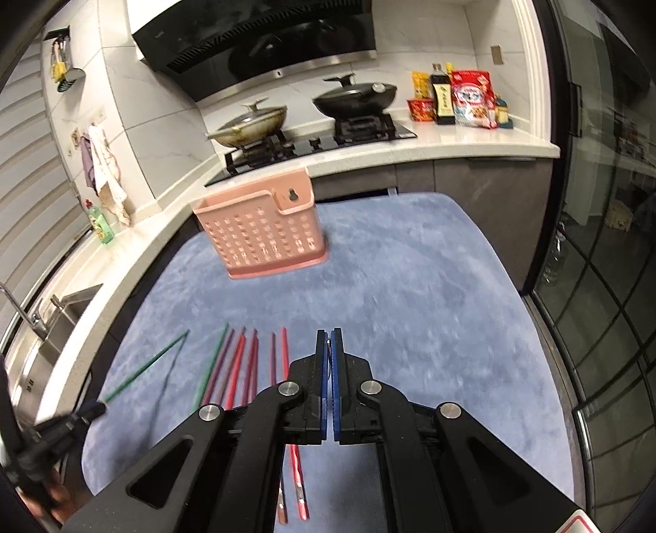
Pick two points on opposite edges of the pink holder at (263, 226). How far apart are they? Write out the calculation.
Physical span ≈ 16.0 cm
Edges: (248, 181), (271, 274)
Span in pixels = sqrt((271 - 248)^2 + (274 - 181)^2) = 96 px
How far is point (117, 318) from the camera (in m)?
0.43
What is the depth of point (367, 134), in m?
0.79
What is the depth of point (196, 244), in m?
0.59
